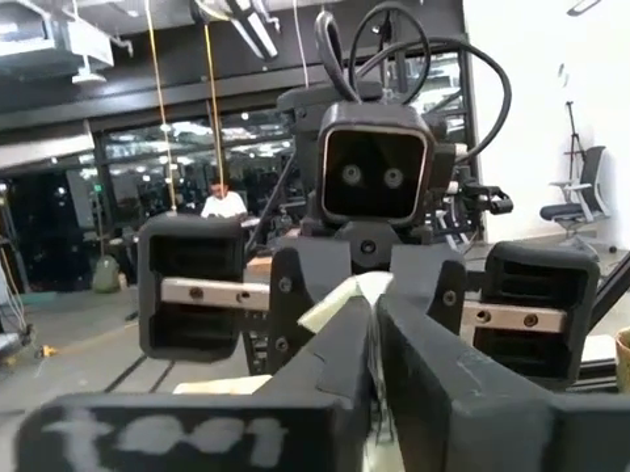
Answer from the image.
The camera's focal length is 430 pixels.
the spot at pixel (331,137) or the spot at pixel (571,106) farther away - The spot at pixel (571,106)
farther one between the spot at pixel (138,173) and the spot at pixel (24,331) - The spot at pixel (138,173)
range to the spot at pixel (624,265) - 0.52 meters
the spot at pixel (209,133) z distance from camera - 4.66 meters
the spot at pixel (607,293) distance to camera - 0.51 meters
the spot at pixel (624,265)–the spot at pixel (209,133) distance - 4.57 meters
